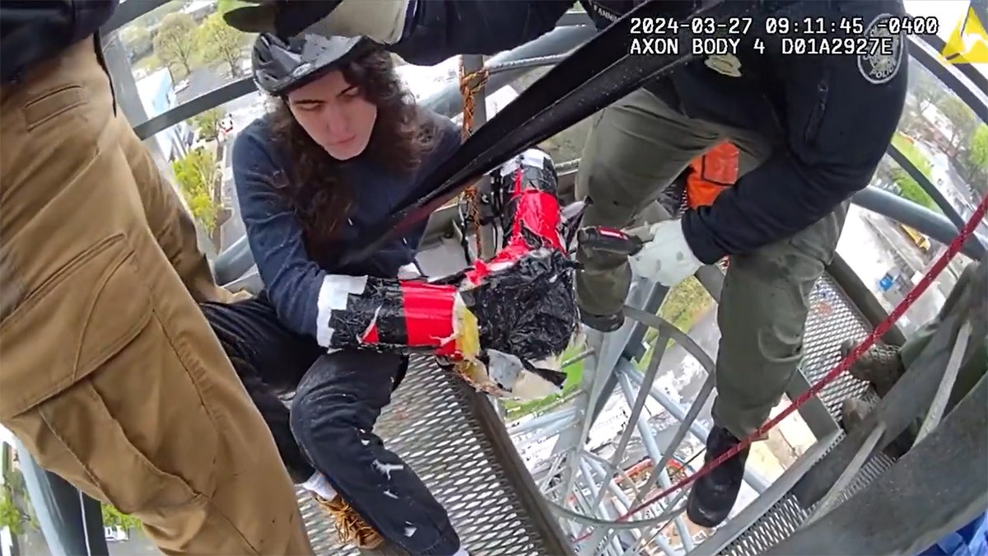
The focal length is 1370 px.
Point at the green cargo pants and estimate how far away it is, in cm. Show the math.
Pixel: (751, 279)
Endpoints: (608, 107), (789, 377)
Apparent size = sqrt((789 - 608)^2 + (377 - 107)^2) = 325 px
True size: about 75.0 cm
Depth = focal length * true size / apparent size = 1370 * 75.0 / 325 = 316.2 cm
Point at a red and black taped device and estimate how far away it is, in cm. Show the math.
Pixel: (473, 286)
Endpoints: (332, 348), (557, 203)
Apparent size = sqrt((557 - 332)^2 + (348 - 203)^2) = 268 px
True size: about 53.5 cm
Depth = focal length * true size / apparent size = 1370 * 53.5 / 268 = 273.5 cm
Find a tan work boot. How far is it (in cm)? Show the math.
Pixel: (350, 523)
Endpoints: (312, 492), (376, 547)
Apparent size = sqrt((376 - 312)^2 + (547 - 492)^2) = 84 px
True size: about 18.2 cm
Depth = focal length * true size / apparent size = 1370 * 18.2 / 84 = 296.8 cm
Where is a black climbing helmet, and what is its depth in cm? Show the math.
Pixel: (300, 59)
Endpoints: (253, 69), (372, 43)
Apparent size = sqrt((372 - 253)^2 + (69 - 43)^2) = 122 px
True size: about 23.6 cm
Depth = focal length * true size / apparent size = 1370 * 23.6 / 122 = 265.0 cm
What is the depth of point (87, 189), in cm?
209.9
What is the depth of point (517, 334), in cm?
276.1
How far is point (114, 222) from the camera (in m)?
2.124
